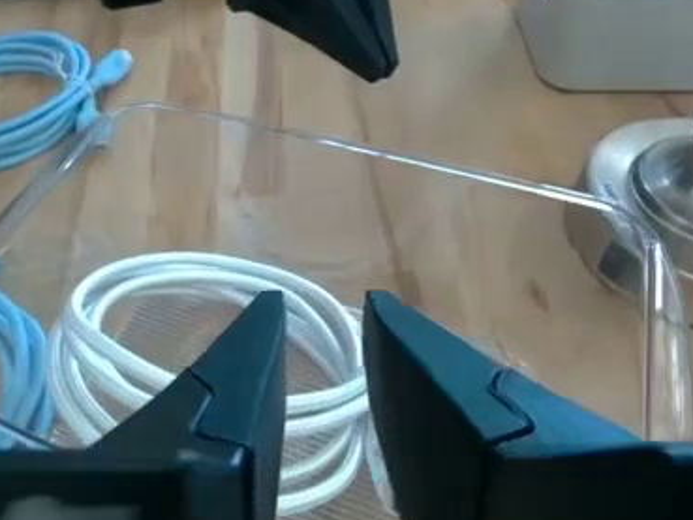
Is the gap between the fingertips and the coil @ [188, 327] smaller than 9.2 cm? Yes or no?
no
